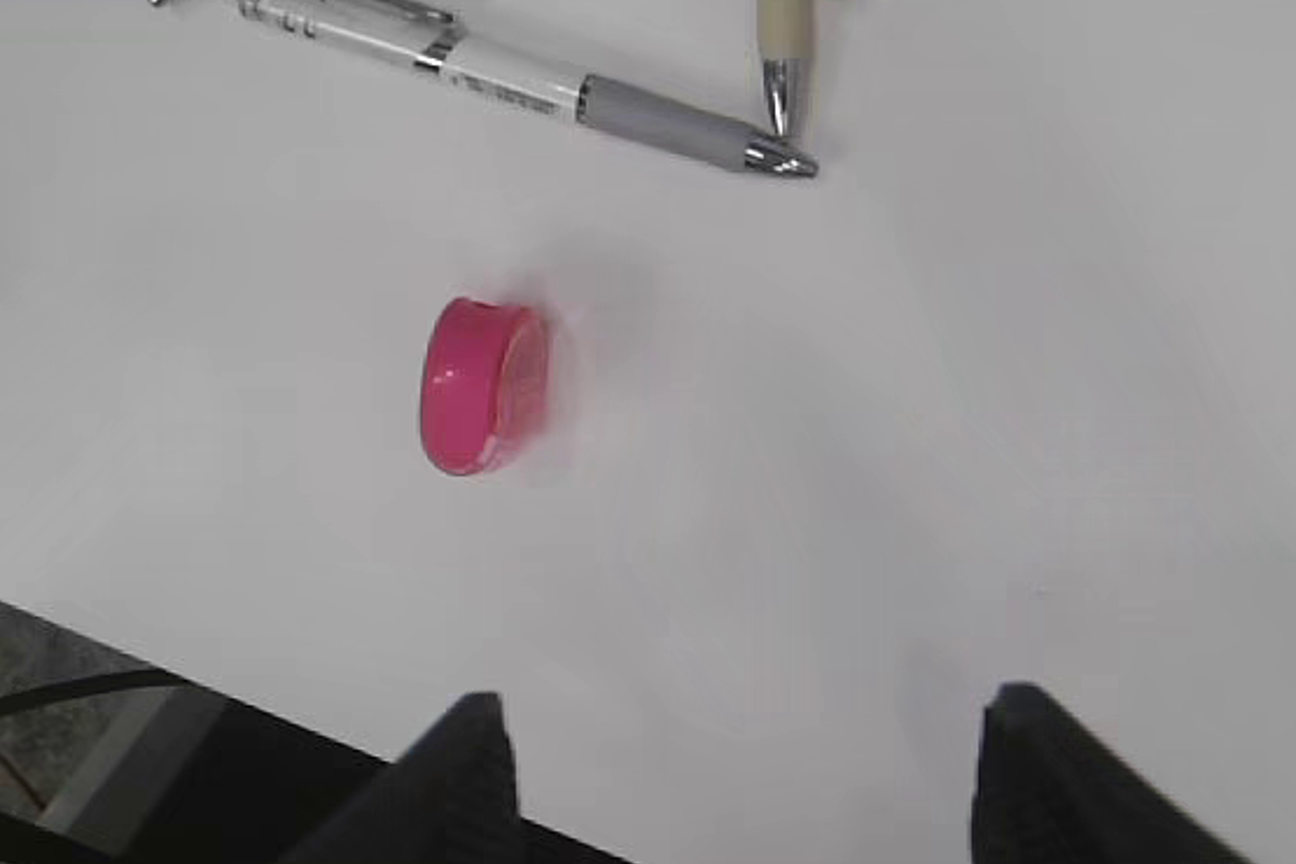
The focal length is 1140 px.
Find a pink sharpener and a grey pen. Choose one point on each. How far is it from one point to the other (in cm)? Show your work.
Pink sharpener: at (482, 386), depth ≈ 25.9 cm
Grey pen: at (500, 71), depth ≈ 26.5 cm
Offset across the image ≈ 7.3 cm
Depth offset = 26.5 - 25.9 = 0.6 cm
Distance = √(offset across the image² + depth offset²) = √(7.3² + 0.6²) = 7.3 cm
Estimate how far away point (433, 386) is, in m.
0.260
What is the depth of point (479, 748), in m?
0.103
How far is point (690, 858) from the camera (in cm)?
32.3
